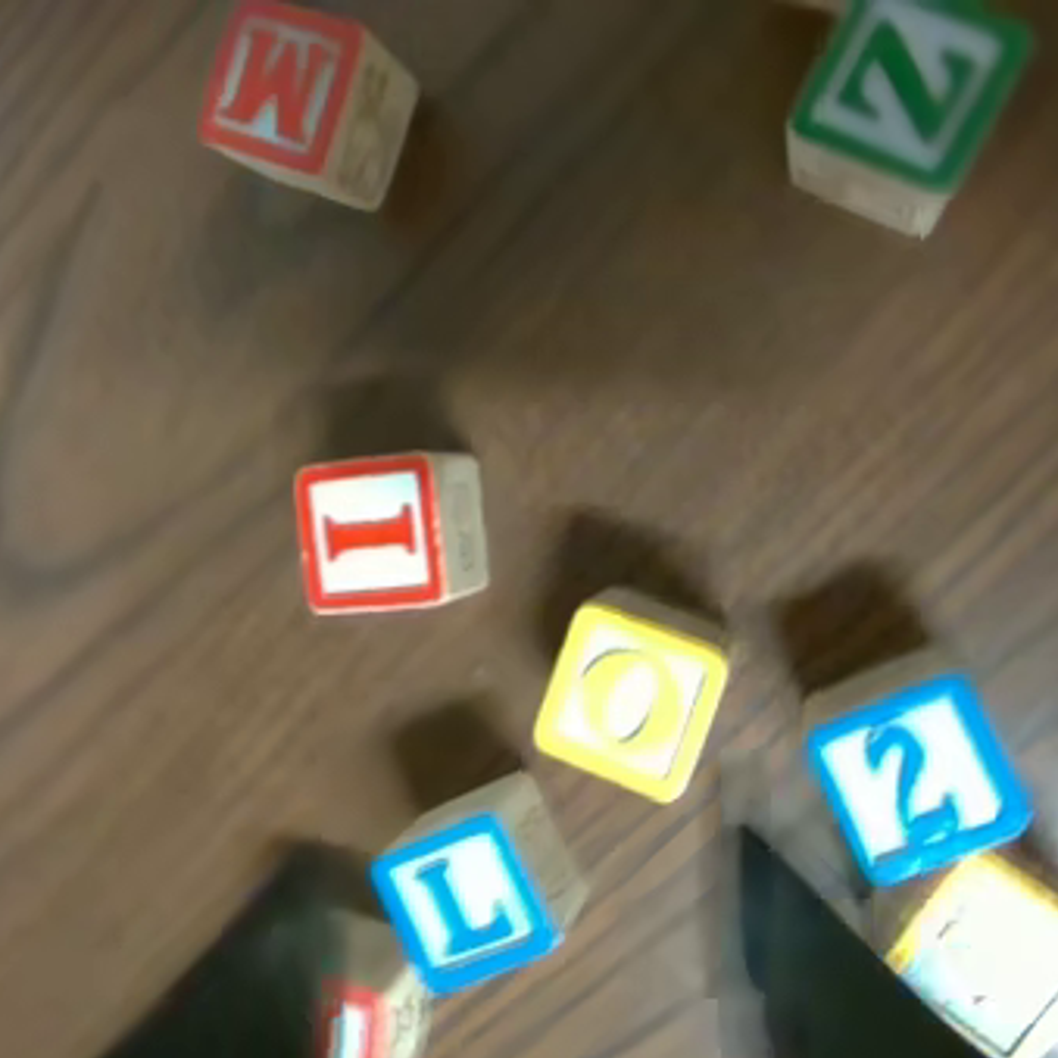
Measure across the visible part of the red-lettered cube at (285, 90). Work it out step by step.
True size ≈ 3.9 cm
Edge pixels: (216, 68), (403, 130)
Apparent size = √((403 − 216)² + (130 − 68)²) = 197 px
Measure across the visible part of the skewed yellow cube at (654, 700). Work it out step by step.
True size ≈ 3.1 cm
Edge pixels: (557, 661), (710, 723)
Apparent size = √((710 − 557)² + (723 − 661)²) = 165 px
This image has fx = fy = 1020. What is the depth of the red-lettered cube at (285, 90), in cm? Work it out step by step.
Distance = focal length × true size ÷ apparent size = 1020 × 3.9 ÷ 197 = 20.2 cm
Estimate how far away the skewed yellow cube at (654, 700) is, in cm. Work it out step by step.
Distance = focal length × true size ÷ apparent size = 1020 × 3.1 ÷ 165 = 19.2 cm
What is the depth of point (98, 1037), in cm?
26.2
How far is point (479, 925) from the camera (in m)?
0.200
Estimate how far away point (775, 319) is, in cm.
20.8
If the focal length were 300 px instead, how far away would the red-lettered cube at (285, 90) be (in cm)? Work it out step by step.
Distance = focal length × true size ÷ apparent size = 300 × 3.9 ÷ 197 = 5.9 cm
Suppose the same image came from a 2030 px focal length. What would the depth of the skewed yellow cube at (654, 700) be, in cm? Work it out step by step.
Distance = focal length × true size ÷ apparent size = 2030 × 3.1 ÷ 165 = 38.1 cm
